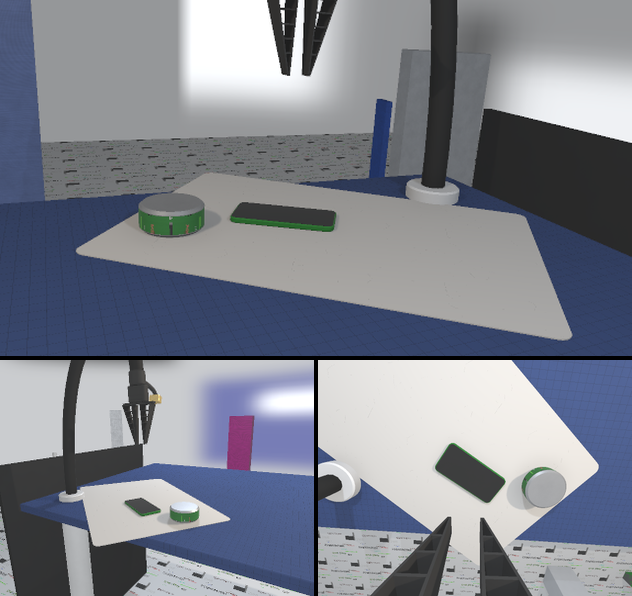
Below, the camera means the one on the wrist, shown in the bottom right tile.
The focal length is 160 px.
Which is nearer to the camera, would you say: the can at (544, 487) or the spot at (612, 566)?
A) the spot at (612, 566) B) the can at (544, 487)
B
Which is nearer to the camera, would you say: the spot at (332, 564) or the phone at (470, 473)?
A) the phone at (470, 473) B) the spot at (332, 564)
A
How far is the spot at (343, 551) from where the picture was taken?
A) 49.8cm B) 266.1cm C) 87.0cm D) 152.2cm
D
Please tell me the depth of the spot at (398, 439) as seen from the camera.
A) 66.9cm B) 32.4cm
B
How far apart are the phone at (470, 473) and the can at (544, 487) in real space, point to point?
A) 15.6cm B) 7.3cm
A
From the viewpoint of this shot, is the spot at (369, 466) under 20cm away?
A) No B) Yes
A
